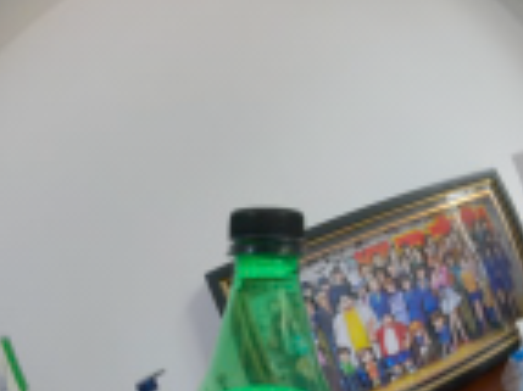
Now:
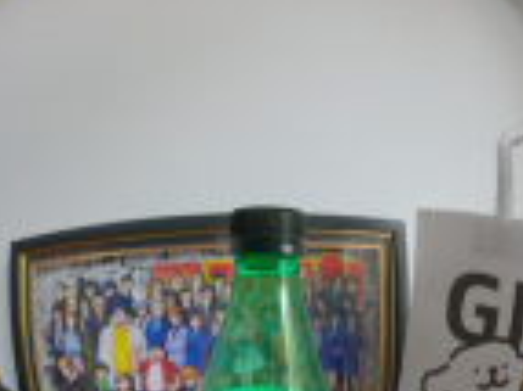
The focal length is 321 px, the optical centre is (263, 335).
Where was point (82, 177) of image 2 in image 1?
[244, 204]
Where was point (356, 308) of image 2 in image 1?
[494, 239]
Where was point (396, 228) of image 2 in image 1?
[492, 174]
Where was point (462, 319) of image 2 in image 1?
out of view
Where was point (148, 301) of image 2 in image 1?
[364, 281]
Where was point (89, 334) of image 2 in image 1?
[321, 327]
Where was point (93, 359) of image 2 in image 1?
[331, 348]
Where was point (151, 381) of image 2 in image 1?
[388, 345]
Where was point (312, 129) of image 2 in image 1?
[403, 120]
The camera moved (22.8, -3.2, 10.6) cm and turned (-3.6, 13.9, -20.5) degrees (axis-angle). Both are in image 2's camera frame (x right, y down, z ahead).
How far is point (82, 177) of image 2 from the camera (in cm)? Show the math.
In image 1: (244, 204)
Lens distortion: too large to triangulate
Depth ≈ 41.8 cm
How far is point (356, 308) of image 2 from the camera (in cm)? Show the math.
In image 1: (494, 239)
Lens distortion: too large to triangulate
Depth ≈ 46.6 cm
